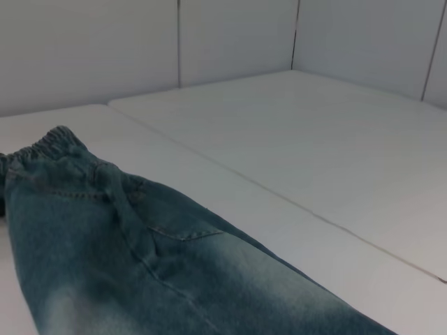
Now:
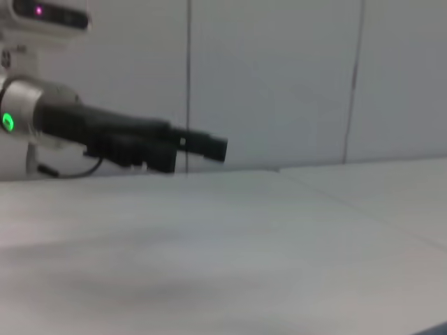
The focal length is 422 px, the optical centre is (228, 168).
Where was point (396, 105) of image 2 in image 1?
[222, 21]
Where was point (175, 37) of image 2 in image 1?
out of view
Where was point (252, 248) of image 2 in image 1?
hidden
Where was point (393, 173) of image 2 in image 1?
[222, 94]
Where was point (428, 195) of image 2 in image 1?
[246, 116]
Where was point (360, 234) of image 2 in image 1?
[167, 172]
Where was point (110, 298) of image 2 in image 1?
out of view
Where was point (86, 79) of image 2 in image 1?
out of view
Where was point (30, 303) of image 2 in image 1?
out of view
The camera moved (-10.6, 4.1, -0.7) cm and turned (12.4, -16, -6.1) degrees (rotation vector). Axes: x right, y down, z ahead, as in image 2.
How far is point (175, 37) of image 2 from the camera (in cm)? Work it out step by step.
Match in image 1: out of view, so can't triangulate
Depth by eye: about 78.6 cm
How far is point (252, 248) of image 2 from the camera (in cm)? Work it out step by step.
Match in image 1: hidden, so can't triangulate
Depth by eye: about 50.7 cm
